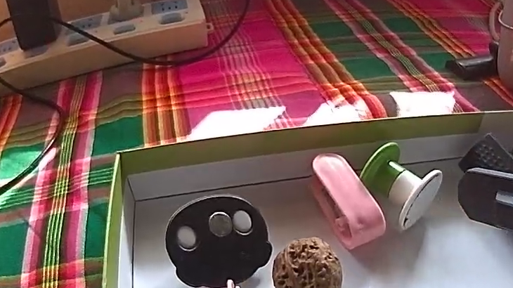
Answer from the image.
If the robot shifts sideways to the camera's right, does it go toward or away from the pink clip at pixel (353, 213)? Toward.
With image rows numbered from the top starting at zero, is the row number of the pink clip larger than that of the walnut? No.
